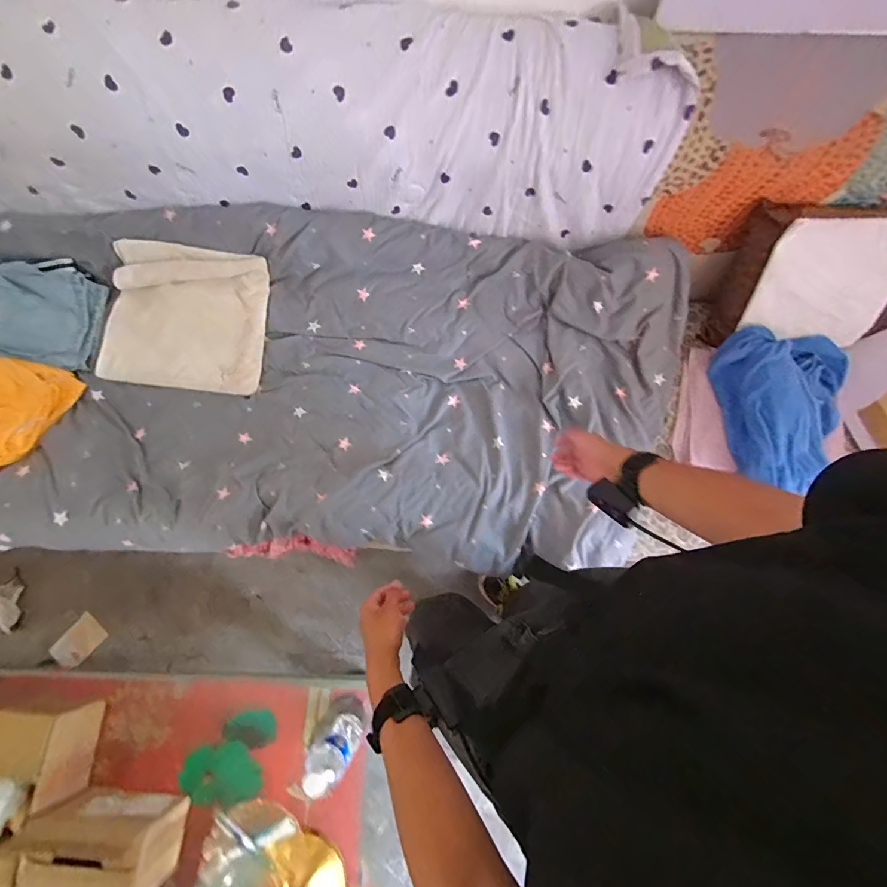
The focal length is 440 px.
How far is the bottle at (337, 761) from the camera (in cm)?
77.3
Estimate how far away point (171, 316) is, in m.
1.00
